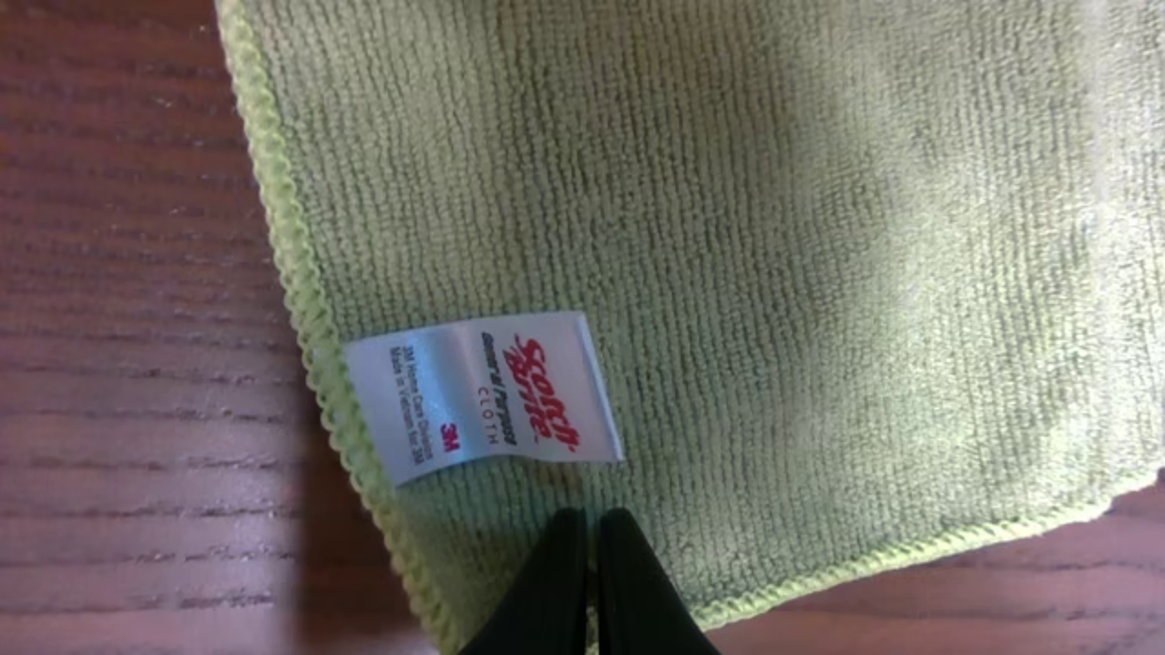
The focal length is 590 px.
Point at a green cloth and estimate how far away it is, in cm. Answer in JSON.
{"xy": [827, 190], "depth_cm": 10.0}
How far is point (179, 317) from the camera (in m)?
0.082
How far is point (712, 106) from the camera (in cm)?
9.6
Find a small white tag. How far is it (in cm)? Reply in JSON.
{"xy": [479, 388], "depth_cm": 9.1}
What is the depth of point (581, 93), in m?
0.092
